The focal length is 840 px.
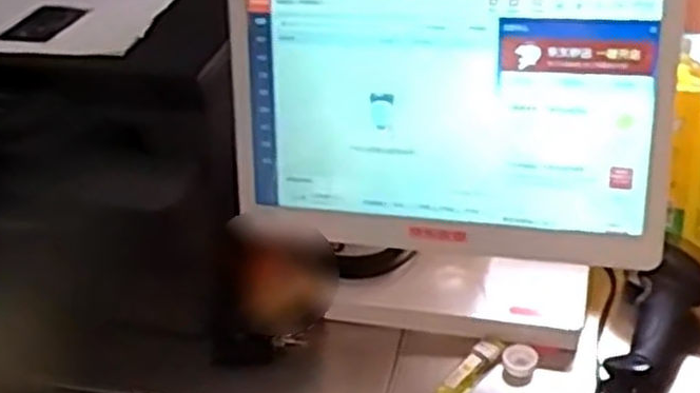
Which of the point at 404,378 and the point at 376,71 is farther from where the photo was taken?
the point at 404,378

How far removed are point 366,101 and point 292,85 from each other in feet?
0.209

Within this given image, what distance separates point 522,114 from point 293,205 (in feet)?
0.690

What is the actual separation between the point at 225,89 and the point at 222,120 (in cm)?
3.2

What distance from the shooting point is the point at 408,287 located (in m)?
0.792

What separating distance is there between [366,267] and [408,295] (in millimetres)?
48

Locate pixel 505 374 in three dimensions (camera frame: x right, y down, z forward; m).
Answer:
(0.137, 0.157, 0.735)

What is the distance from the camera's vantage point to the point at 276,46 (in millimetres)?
676

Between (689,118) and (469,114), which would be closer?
(469,114)

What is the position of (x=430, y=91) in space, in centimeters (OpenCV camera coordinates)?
(6.4, -8.3, 66.2)

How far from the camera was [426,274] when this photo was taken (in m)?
0.796

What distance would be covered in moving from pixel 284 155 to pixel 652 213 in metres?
0.302

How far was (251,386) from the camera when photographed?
0.830 m

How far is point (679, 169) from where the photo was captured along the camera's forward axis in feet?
2.637

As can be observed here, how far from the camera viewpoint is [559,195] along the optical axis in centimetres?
66.2

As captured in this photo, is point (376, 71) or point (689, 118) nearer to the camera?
point (376, 71)

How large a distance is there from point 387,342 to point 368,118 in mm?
235

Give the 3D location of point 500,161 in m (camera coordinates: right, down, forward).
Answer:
(0.120, -0.028, 0.665)

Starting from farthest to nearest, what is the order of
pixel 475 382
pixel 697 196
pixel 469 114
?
pixel 697 196
pixel 475 382
pixel 469 114

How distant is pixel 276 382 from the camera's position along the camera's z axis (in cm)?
83.2

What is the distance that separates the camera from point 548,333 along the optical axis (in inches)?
29.65

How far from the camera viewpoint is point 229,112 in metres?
0.728

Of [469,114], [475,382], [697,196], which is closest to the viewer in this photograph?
[469,114]
